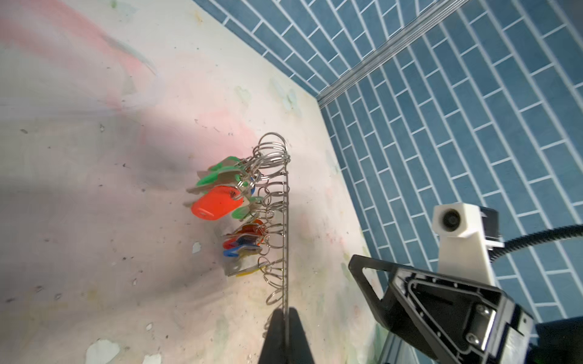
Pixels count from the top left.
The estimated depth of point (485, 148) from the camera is 51.0 cm.
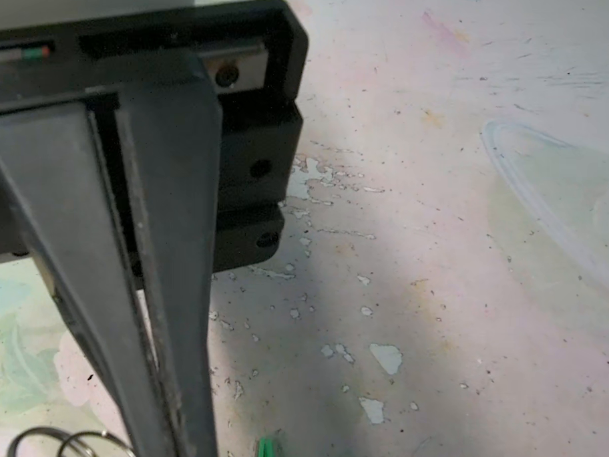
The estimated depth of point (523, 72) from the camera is 51.8 cm.
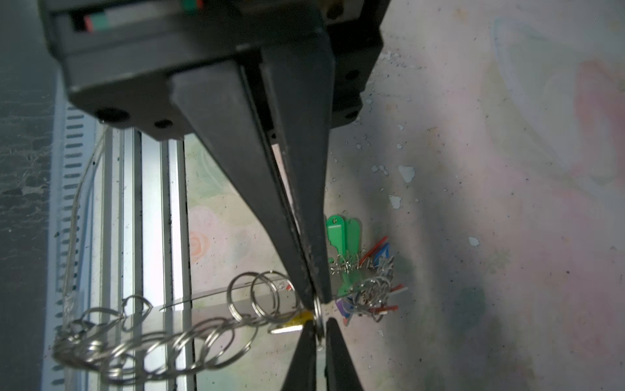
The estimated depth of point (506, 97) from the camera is 27.8 cm.
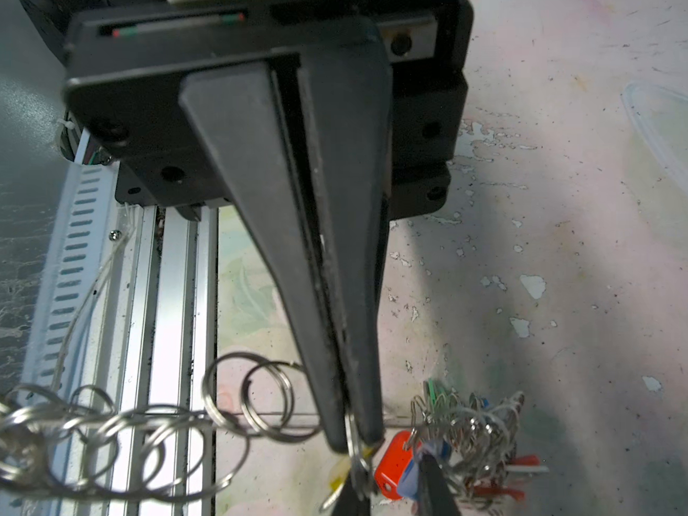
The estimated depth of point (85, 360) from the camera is 28.5 cm.
